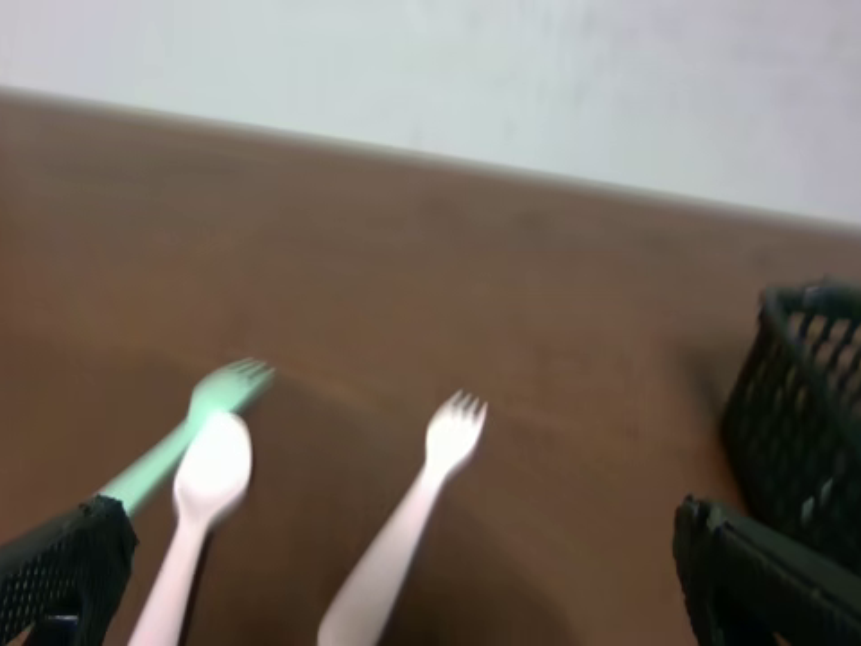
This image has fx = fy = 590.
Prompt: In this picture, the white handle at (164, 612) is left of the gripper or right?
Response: left

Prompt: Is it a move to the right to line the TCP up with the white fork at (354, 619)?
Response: nope

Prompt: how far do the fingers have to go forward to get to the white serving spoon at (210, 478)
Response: 13.6 centimeters

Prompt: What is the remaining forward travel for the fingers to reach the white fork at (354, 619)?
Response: 8.3 centimeters

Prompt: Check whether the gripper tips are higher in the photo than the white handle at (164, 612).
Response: yep

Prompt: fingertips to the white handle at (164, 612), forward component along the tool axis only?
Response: 7.8 centimeters

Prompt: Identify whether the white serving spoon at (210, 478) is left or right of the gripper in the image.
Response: left

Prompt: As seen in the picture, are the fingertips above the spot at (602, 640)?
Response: yep

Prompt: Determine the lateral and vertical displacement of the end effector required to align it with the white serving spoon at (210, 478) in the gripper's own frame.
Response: left by 8.5 centimeters, down by 10.7 centimeters

